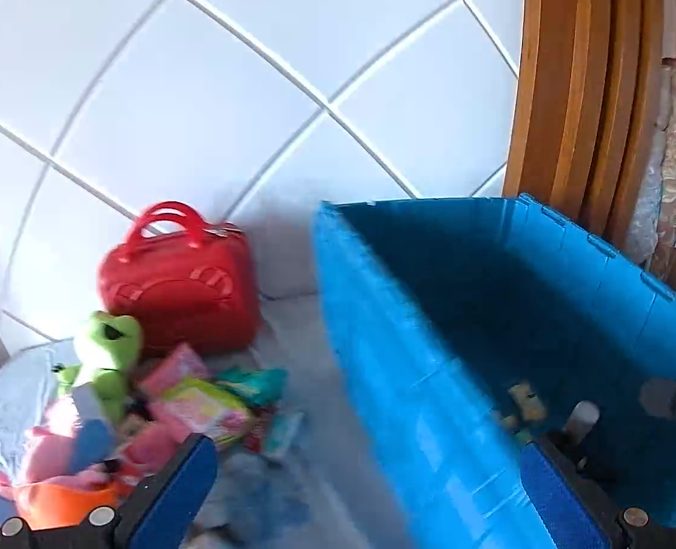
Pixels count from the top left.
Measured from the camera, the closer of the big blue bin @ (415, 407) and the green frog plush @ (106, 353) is the big blue bin.
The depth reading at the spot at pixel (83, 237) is 27 inches.
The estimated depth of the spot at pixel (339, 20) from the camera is 24 inches.
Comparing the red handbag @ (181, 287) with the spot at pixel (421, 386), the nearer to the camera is the spot at pixel (421, 386).
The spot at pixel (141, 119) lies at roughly 24 inches from the camera.
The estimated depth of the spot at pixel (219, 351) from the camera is 27 inches.
